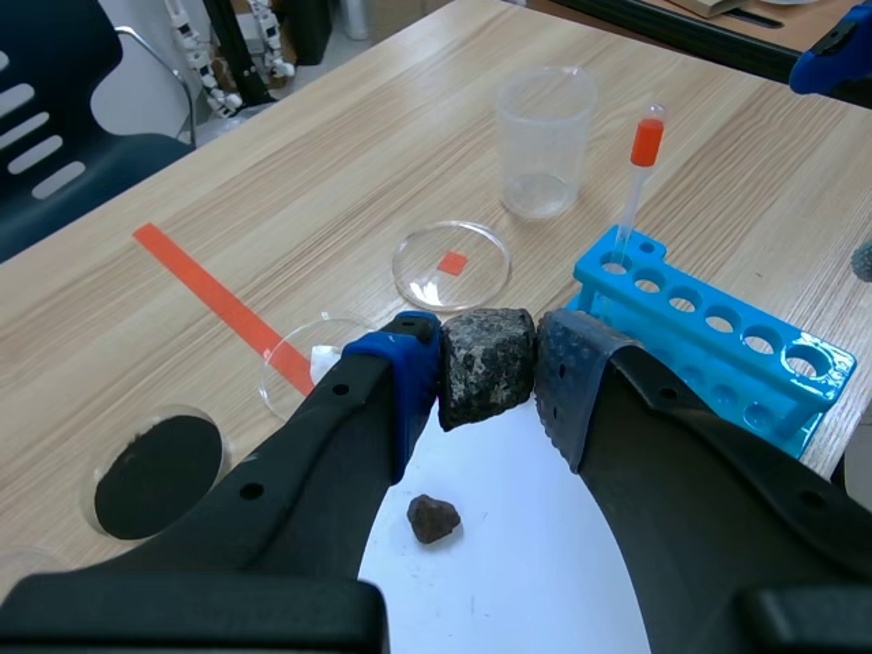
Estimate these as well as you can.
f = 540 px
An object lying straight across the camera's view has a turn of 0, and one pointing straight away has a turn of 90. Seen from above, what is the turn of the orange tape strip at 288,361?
43 degrees

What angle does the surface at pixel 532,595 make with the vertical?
89 degrees

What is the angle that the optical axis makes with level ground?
53 degrees

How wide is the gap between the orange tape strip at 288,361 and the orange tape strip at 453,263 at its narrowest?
12.6 cm

